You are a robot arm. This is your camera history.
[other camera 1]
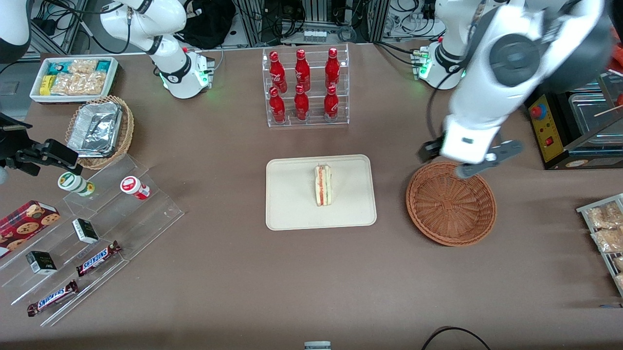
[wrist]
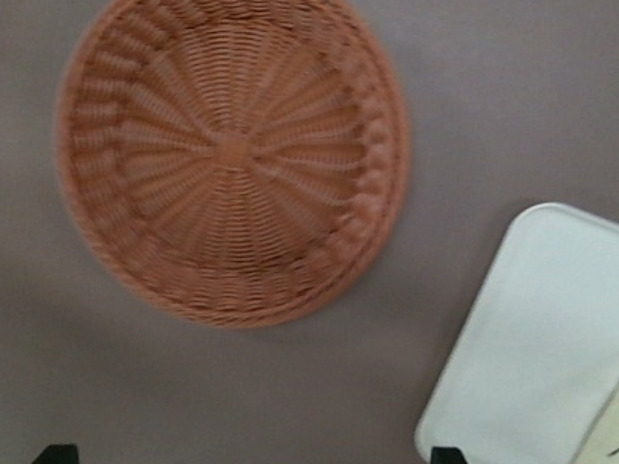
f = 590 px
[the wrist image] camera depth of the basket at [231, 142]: 20.4 inches
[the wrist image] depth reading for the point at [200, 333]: 22.3 inches
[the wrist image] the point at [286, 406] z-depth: 22.4 inches
